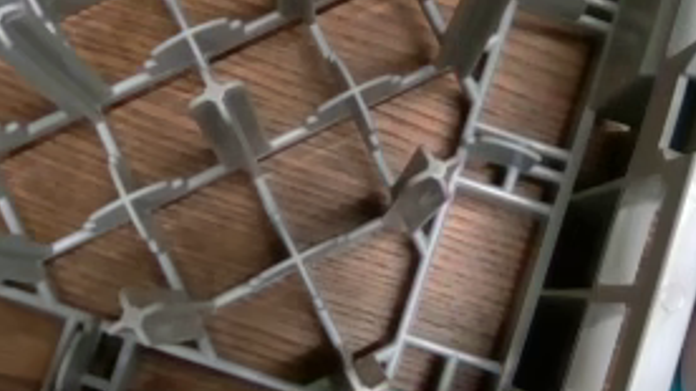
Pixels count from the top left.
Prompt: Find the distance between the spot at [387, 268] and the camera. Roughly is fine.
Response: 11in.

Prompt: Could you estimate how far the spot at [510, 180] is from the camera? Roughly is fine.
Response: 10in.

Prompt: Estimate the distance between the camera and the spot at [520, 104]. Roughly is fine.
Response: 11in.

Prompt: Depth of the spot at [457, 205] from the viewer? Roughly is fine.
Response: 11in.

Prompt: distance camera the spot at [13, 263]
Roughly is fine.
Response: 9in.

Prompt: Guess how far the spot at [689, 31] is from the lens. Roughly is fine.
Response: 8in.

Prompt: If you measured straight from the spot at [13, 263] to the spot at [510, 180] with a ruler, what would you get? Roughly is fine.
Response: 6in.

